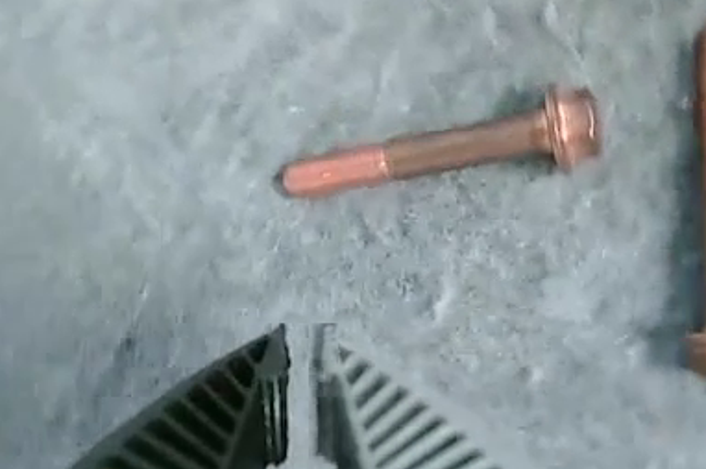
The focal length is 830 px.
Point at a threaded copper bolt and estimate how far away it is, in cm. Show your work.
Pixel: (562, 128)
Endpoints: (319, 197), (597, 118)
Apparent span = √((597 − 319)² + (197 − 118)²) = 289 px
True span ≈ 7.0 cm
Distance from the camera = focal length × true span / apparent span = 830 × 7.0 / 289 = 20.1 cm
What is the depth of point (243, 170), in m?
0.223
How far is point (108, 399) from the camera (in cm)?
23.6
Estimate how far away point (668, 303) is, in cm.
18.4
